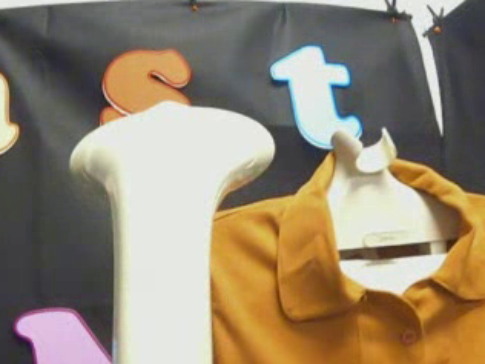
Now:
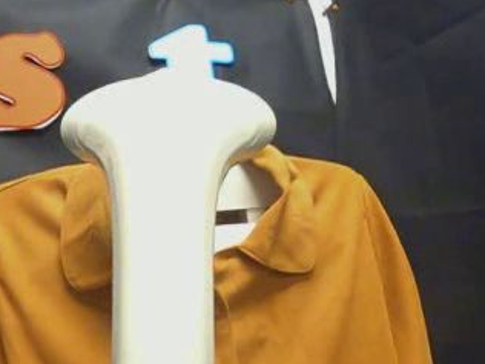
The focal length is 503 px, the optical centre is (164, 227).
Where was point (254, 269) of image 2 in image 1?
[444, 297]
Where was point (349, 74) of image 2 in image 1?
[455, 98]
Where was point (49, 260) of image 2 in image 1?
[266, 291]
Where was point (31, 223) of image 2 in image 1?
[244, 255]
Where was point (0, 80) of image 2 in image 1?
[127, 98]
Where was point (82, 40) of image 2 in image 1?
[205, 59]
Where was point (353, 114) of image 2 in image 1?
[462, 138]
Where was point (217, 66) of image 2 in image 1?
[334, 89]
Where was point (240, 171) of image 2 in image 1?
[423, 206]
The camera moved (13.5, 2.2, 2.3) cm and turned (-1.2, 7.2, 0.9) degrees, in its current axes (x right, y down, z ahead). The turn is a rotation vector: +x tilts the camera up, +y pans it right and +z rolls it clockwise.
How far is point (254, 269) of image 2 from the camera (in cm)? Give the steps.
Same point in image 1: (444, 297)
Lens distortion: too large to triangulate
Estimated depth ~ 43.5 cm
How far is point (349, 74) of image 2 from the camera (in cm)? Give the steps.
Same point in image 1: (455, 98)
Lens distortion: too large to triangulate
Estimated depth ~ 120.2 cm
